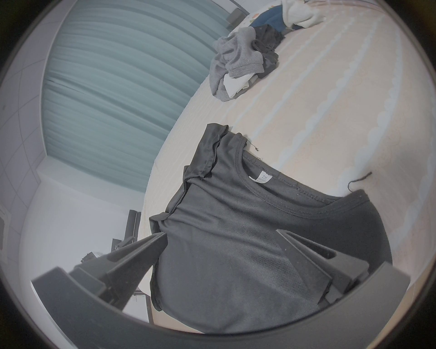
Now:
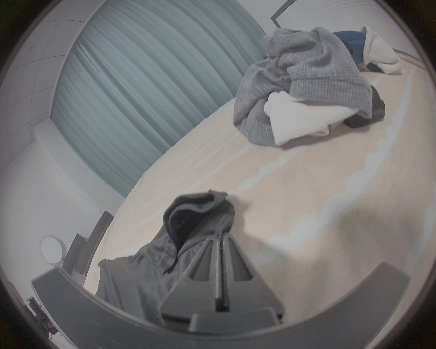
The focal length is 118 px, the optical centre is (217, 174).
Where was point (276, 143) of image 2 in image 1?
[230, 97]
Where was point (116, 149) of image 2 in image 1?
[122, 152]
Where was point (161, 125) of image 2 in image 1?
[155, 117]
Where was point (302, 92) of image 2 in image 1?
[231, 74]
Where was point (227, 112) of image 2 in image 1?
[207, 88]
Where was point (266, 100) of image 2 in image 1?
[223, 78]
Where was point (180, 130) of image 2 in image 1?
[173, 115]
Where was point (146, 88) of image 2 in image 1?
[130, 89]
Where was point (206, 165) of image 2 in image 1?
[204, 122]
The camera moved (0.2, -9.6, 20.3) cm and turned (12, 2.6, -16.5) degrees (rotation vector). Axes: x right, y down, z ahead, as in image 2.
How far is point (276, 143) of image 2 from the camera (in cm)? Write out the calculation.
Match in image 1: (230, 97)
Lens distortion: too large to triangulate
Depth ~ 12.8 cm
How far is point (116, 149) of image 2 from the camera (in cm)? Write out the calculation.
Match in image 1: (122, 152)
Lens distortion: too large to triangulate
Depth ~ 143.2 cm
